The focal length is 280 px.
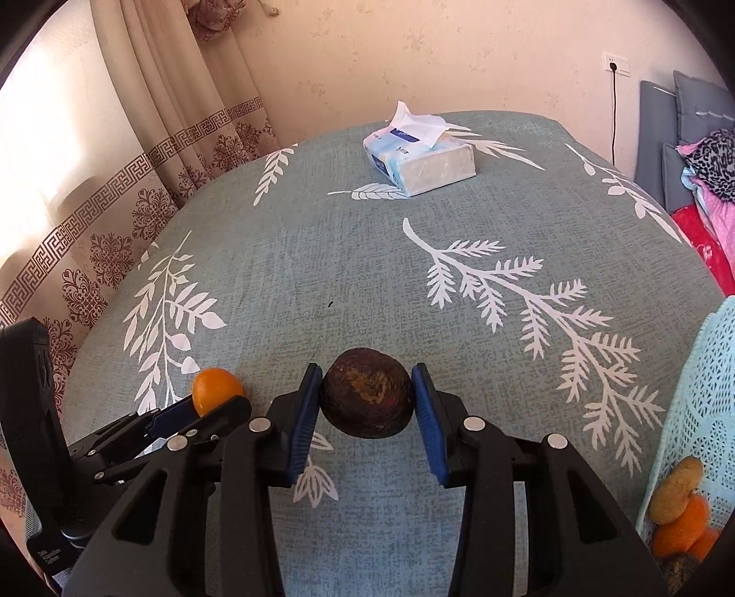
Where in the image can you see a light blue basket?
(698,413)

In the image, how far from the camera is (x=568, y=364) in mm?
136

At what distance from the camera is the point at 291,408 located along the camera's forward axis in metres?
0.08

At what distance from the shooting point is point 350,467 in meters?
0.14

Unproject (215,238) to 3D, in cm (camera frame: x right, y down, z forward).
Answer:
(-21.2, -9.0, 35.7)

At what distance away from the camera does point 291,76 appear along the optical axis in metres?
0.80

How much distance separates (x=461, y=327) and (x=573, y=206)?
191 millimetres

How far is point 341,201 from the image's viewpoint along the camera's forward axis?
31.5 centimetres

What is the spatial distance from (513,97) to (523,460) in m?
1.22

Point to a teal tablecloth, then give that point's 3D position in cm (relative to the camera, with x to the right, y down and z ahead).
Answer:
(368, 256), at (0.3, -3.8, 24.4)

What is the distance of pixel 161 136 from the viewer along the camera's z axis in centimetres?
44.3

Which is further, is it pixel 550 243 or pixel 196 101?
pixel 196 101

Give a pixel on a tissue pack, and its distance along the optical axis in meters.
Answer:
[420,154], 0.258 meters

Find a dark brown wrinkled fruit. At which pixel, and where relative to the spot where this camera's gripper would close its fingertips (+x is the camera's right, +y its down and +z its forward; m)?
[366,399], offset (0.000, 0.002, -0.022)

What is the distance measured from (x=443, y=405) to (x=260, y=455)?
0.190ft

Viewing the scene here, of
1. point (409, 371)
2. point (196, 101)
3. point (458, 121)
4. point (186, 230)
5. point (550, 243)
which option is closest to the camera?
point (409, 371)

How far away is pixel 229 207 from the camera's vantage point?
0.42 metres

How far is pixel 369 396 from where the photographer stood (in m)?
0.11

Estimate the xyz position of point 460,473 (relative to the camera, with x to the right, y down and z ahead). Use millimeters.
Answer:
(25, 45, 60)

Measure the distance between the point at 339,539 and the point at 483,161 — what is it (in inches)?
15.54

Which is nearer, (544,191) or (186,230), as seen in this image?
(544,191)
